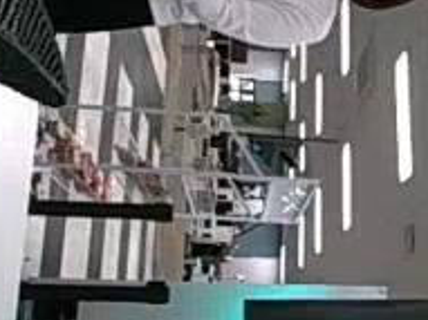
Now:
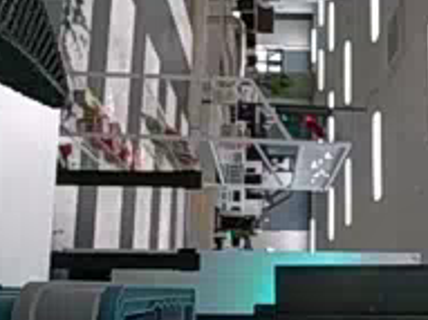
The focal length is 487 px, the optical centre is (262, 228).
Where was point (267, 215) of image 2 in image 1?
[238, 242]
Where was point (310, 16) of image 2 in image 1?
[283, 49]
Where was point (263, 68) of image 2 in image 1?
[236, 96]
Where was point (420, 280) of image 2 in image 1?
[385, 316]
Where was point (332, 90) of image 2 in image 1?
[304, 121]
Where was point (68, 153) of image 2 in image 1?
[37, 181]
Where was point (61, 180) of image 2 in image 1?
[31, 212]
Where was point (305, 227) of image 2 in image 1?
[276, 254]
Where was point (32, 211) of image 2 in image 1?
[2, 254]
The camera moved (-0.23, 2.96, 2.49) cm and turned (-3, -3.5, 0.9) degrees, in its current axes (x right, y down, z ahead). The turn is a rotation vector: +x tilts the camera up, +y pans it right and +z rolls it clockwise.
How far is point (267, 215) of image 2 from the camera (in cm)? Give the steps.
Same point in image 1: (238, 242)
Lens distortion: small
Corrected for the turn = (238, 242) rotated by (3, 3.5, -0.9) degrees = (268, 217)
Parallax in y = 217 - 215 = 2 px, too small to triangulate
Estimated depth ~ 613.0 cm
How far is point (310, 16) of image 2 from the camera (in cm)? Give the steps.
Same point in image 1: (283, 49)
Lens distortion: small
Corrected for the turn = (283, 49) rotated by (3, 3.5, -0.9) degrees = (311, 18)
Parallax in y = 18 - 16 = 2 px, too small to triangulate
Estimated depth ~ 612.9 cm
